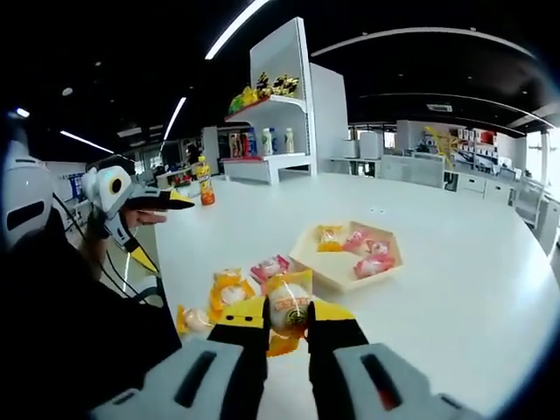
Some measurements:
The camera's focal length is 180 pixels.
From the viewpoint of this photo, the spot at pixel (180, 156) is 5.631m away.
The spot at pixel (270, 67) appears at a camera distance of 1.196m.
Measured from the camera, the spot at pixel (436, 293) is 0.201m away.
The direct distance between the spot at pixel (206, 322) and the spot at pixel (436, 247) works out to 0.467m.
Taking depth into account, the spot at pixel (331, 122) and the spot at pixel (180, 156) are 5.394m apart.
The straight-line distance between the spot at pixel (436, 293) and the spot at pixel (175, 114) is 6.147m.
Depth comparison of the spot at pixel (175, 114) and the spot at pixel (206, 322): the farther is the spot at pixel (175, 114).
